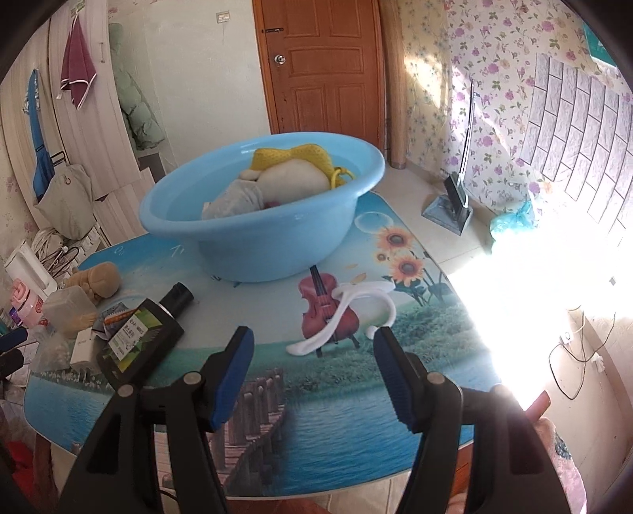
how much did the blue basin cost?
there's no way to tell what it cost from the photo.
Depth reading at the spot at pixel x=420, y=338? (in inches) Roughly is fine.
approximately 7 in
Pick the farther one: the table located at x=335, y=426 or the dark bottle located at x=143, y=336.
the dark bottle
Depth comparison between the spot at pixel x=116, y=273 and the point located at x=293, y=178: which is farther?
the spot at pixel x=116, y=273
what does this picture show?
it's a view from a gripper facing a printed table in a sunlit room, with a blue basin and various household things on it.
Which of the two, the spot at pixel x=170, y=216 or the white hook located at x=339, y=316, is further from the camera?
the spot at pixel x=170, y=216
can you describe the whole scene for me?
a table with a colourful printed top holds a big light blue basin with some soft-looking items in it, a curved white object, a dark bottle and some clutter on the left. behind it there's a closed brown wooden door, floral wallpaper and a long-handled dustpan on a tiled floor. two black gripper jaws with blue pads reach in from the bottom.
